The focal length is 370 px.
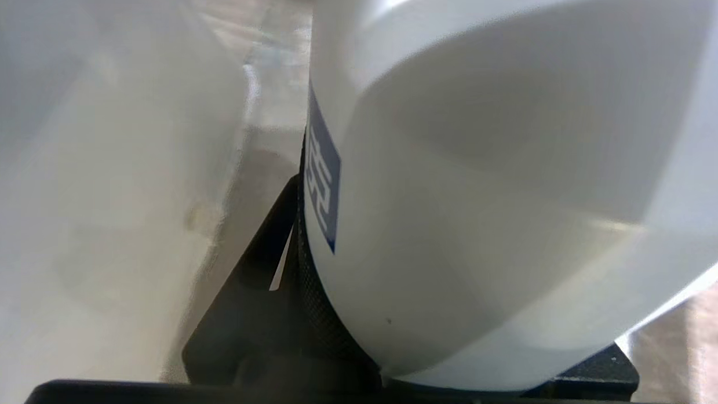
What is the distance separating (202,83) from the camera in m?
0.24

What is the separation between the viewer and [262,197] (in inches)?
11.66

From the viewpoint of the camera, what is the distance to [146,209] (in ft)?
0.67

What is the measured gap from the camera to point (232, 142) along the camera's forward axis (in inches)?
11.78

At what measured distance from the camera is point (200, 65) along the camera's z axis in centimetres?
23.9

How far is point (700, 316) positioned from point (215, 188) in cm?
35.2

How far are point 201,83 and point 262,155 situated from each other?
0.08 meters

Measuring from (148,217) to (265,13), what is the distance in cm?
23.8

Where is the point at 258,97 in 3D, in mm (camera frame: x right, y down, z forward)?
(-87, -91, 325)

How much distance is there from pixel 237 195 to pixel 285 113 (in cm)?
8.4

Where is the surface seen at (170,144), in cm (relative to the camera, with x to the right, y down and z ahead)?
(-11.0, -3.3, 21.6)

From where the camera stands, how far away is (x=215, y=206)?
0.28m

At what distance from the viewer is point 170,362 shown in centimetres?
23.2

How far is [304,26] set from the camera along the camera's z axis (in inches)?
14.04

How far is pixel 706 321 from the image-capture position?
0.820 feet

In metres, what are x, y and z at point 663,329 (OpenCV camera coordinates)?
(0.217, 0.091, 0.264)
